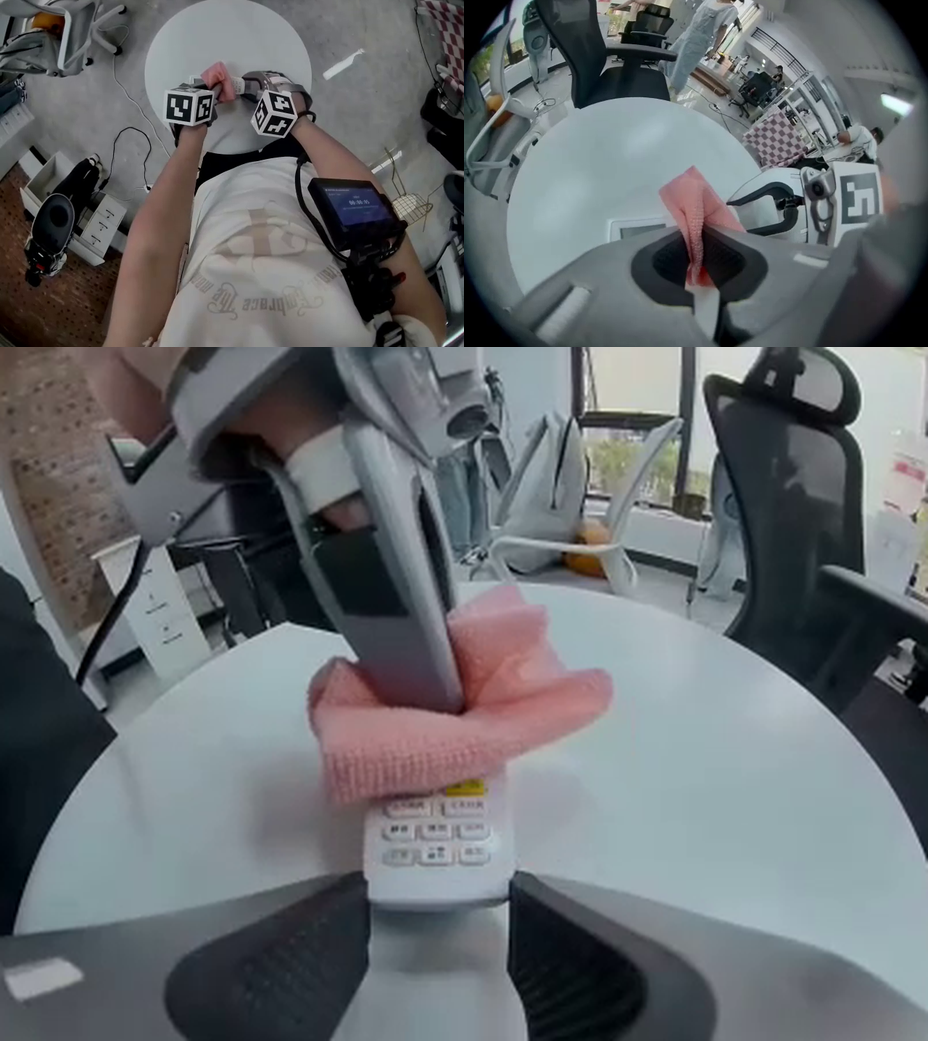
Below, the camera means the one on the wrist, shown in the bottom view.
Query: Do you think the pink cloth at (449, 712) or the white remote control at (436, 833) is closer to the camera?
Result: The white remote control.
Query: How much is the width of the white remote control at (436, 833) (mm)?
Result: 44mm.
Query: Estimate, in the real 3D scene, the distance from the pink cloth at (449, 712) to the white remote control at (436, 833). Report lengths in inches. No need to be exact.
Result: 2in.
